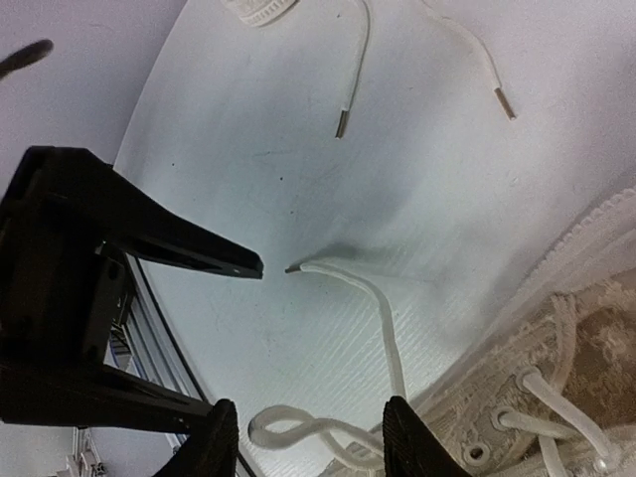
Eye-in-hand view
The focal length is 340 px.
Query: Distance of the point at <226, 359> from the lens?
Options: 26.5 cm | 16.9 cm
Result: 26.5 cm
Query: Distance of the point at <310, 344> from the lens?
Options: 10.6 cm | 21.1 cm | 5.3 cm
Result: 21.1 cm
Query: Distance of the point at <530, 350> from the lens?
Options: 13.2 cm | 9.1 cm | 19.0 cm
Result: 9.1 cm
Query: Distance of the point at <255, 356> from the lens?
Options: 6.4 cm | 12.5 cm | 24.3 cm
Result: 24.3 cm
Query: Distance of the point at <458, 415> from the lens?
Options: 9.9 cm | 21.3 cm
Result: 9.9 cm
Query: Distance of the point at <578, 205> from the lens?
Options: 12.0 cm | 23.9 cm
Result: 12.0 cm
